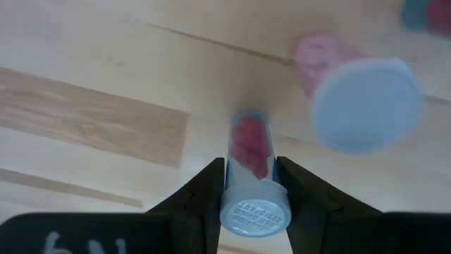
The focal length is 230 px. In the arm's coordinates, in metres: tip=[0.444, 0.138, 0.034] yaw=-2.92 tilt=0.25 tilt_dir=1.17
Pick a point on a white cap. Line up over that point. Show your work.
White cap: pixel (254, 209)
Where the gripper would land: (248, 167)
Offset right in the picture: about 0.004 m
Offset up in the picture: about 0.008 m, after correcting for the viewing angle (in raw pixels, the point is below the landing spot)
Picture right, in the arm's axes = (cos(yaw), sin(yaw)) = (cos(-2.92), sin(-2.92)) = (-0.976, -0.220)
Picture up, in the arm's axes = (-sin(yaw), cos(yaw)) = (0.220, -0.976)
Move = offset right * picture right + offset up * picture up = 0.004 * (-0.976, -0.220) + 0.008 * (0.220, -0.976) = (-0.002, -0.009) m
Target = tip + move = (0.444, 0.138) + (-0.002, -0.009) = (0.442, 0.129) m
Length of the move = sqrt((-0.002)^2 + (-0.009)^2) = 0.009 m
Lined up before moving (within 0.02 m)? 0.009 < 0.02, so yes
